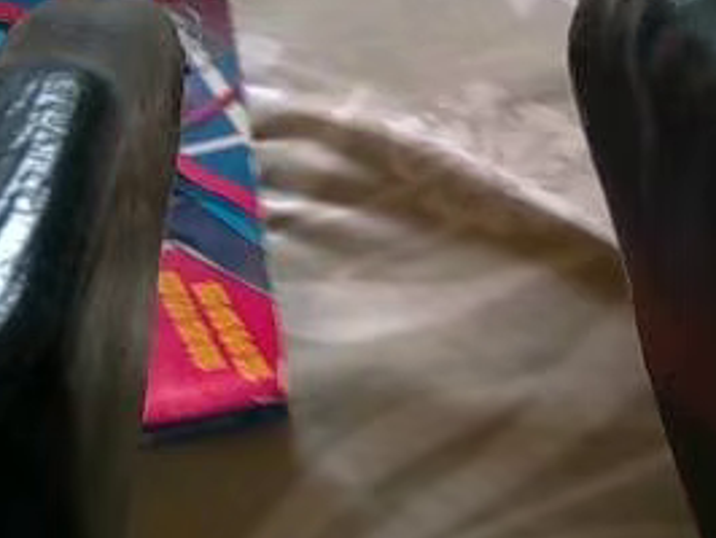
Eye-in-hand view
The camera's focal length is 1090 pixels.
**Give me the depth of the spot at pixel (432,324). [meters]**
The depth is 0.272m.

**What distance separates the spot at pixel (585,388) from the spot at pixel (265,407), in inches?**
Close to 3.2in.

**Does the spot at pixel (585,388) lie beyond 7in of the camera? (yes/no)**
Yes

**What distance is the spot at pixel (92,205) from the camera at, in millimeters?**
Maybe 65mm.

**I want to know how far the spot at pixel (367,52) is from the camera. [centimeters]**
30.5cm, roughly.

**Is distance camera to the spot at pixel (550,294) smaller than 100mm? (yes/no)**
No

